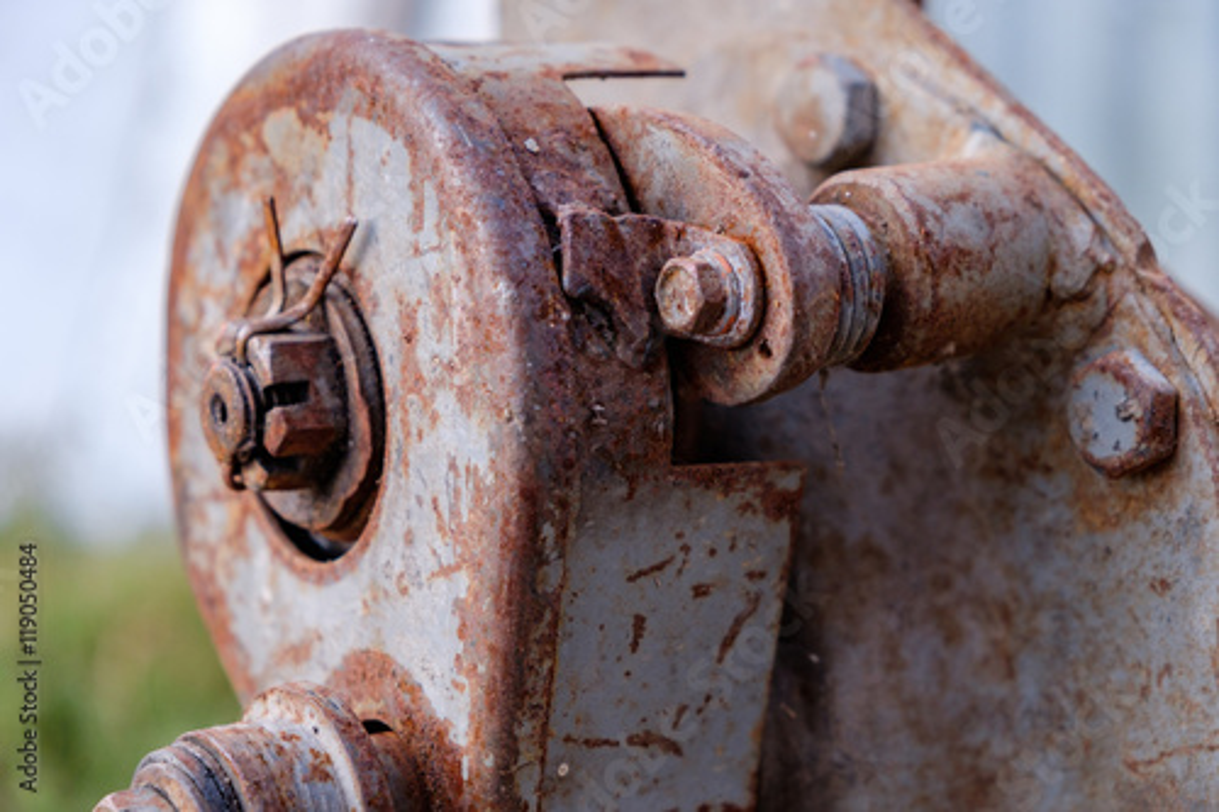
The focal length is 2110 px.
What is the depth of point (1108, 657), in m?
0.61
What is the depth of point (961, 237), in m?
0.59
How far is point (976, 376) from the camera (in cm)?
64.1
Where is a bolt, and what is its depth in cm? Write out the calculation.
Pixel: (1122, 413)
Opposite edges: (1112, 352), (1132, 471)
Apparent span = sqrt((1132 - 1112)^2 + (471 - 352)^2) = 121 px
Real span: about 3.4 cm
Distance from the camera = focal length * real span / apparent span = 2110 * 3.4 / 121 = 59.3 cm
